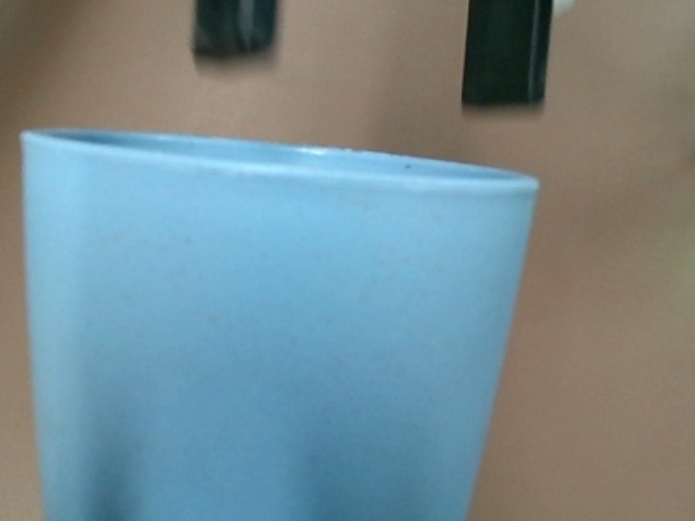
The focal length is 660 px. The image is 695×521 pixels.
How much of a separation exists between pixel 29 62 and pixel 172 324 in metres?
0.78

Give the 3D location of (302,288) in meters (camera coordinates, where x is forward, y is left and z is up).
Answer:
(0.079, 0.006, -0.003)

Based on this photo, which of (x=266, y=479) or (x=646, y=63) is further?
(x=646, y=63)

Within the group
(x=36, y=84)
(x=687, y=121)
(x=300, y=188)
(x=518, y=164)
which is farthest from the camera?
(x=687, y=121)

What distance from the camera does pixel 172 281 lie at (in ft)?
0.26

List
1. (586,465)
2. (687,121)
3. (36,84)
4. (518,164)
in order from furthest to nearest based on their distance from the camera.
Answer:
(687,121) → (518,164) → (36,84) → (586,465)

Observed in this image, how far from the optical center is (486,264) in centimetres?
9.0

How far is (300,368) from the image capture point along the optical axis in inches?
3.28

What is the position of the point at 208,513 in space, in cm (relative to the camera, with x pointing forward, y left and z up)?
(8.9, 1.9, -3.4)

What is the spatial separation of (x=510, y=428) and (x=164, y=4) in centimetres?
64.9

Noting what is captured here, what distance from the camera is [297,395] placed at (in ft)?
0.28

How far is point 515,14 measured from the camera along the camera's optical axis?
0.24 meters

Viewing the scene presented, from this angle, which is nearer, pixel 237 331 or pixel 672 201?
pixel 237 331

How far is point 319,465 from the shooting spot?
8.9 cm

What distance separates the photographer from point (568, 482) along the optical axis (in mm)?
639

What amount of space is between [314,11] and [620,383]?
0.59m

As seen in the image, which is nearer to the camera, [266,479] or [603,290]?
[266,479]

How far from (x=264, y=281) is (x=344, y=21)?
856 millimetres

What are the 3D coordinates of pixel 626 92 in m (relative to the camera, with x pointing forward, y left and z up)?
(0.932, -0.386, 0.234)

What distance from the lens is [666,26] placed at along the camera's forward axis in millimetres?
1027

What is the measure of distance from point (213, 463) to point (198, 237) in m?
0.03

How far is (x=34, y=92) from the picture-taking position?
28.14 inches

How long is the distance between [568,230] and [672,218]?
5.93 inches
